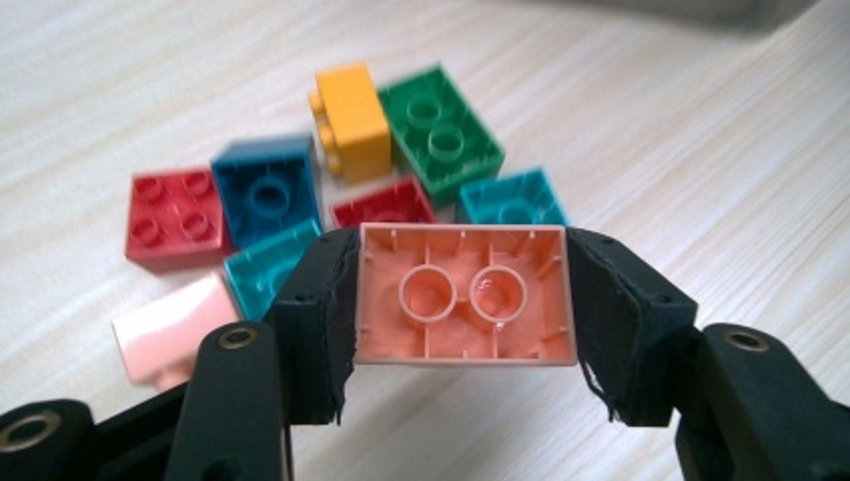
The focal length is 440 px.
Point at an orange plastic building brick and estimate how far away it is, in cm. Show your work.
Position in the image: (351, 125)
Opposite edges: (337, 69), (366, 179)
Apparent size = √((366 - 337)² + (179 - 69)²) = 114 px
Real size ≈ 4.1 cm
Distance = focal length · real size / apparent size = 440 · 4.1 / 114 = 15.8 cm
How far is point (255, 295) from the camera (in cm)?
14.1
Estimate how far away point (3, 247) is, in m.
0.16
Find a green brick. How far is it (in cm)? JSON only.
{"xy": [448, 147], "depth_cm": 16.4}
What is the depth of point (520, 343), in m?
0.10
